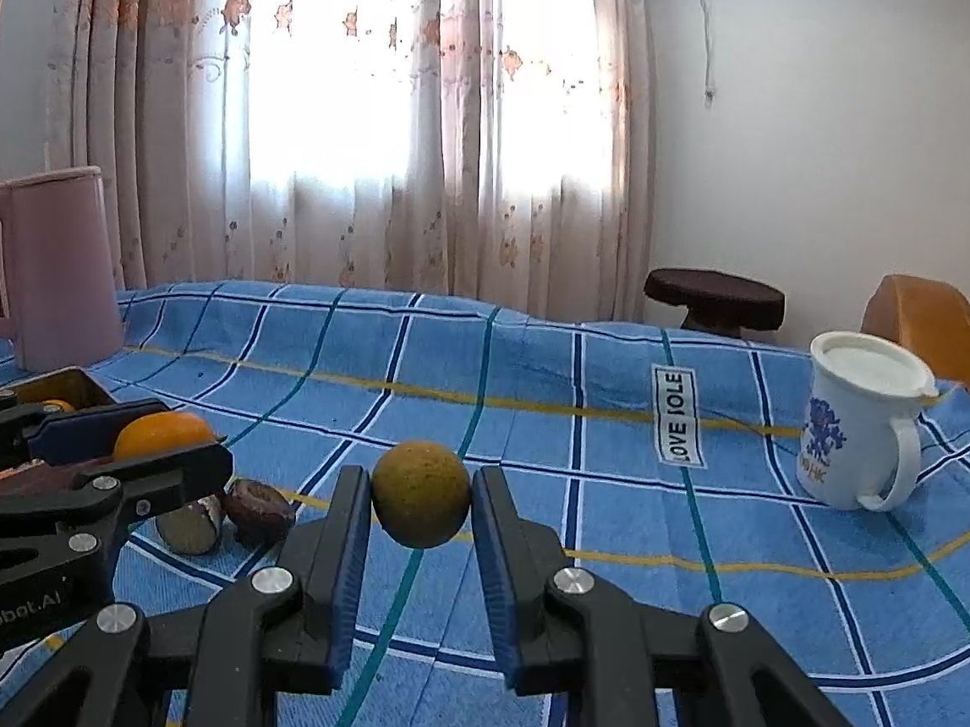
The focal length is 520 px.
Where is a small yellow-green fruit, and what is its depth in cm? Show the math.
Position in the image: (421, 488)
Endpoints: (420, 441), (420, 548)
Size in pixels = 548 - 441 = 107 px
Physical size ≈ 2.5 cm
Distance from the camera = focal length · physical size / size in pixels = 520 · 2.5 / 107 = 12.1 cm
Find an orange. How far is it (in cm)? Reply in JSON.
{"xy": [163, 430], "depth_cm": 15.9}
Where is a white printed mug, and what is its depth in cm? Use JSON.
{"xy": [854, 461], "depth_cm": 23.4}
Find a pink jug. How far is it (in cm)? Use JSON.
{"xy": [60, 319], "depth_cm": 46.1}
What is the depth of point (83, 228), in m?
0.46
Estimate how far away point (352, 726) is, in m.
0.15
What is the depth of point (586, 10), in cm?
175.8
